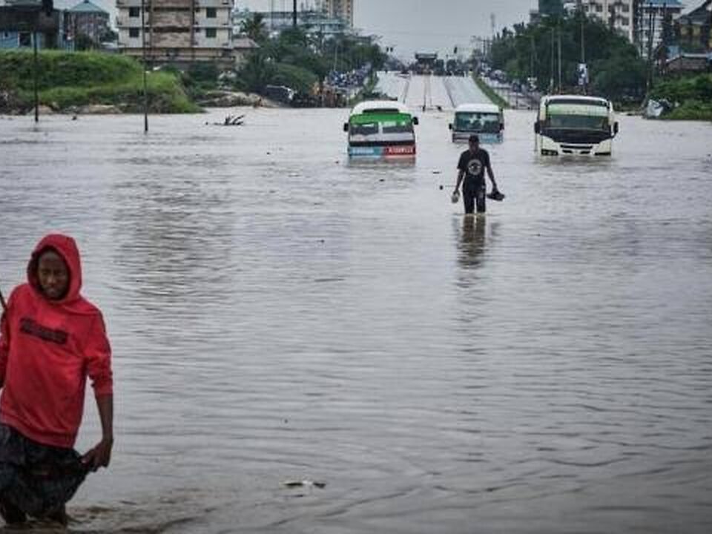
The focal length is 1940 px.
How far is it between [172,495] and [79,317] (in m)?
1.76

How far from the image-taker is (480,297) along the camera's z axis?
59.4 ft

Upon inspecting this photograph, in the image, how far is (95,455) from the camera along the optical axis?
789cm

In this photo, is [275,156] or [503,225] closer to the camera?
[503,225]

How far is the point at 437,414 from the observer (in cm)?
1160

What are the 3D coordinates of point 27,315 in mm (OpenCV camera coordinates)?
(-1324, 195, 7808)

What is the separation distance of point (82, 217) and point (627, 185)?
15.5 meters

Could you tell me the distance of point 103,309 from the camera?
54.7 ft

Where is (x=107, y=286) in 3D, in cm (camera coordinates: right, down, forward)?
(-238, 19, 1865)

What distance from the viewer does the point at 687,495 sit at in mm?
9388

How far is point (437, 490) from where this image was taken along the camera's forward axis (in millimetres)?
9470

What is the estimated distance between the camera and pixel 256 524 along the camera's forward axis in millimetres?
8710

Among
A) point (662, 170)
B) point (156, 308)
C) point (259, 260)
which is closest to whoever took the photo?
point (156, 308)

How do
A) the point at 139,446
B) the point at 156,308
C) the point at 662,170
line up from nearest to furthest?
1. the point at 139,446
2. the point at 156,308
3. the point at 662,170

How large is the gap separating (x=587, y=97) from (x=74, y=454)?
50213mm

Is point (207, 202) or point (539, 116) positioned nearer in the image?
point (207, 202)

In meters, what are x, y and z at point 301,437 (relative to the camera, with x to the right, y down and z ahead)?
(-0.30, 0.95, 10.81)

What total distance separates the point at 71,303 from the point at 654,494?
126 inches

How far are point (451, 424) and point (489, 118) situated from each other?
188 ft

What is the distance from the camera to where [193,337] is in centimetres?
1499

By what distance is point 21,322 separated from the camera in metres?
7.82

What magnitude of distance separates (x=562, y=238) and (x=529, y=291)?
23.5 feet

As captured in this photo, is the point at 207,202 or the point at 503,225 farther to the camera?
the point at 207,202
